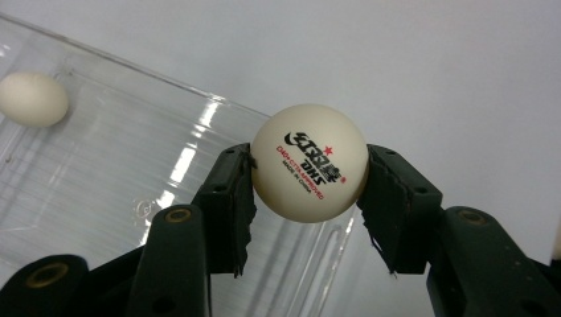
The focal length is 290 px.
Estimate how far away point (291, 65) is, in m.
0.24
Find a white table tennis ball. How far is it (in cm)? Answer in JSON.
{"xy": [295, 194], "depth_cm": 9.0}
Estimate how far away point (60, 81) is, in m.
0.23
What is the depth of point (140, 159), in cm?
22.3
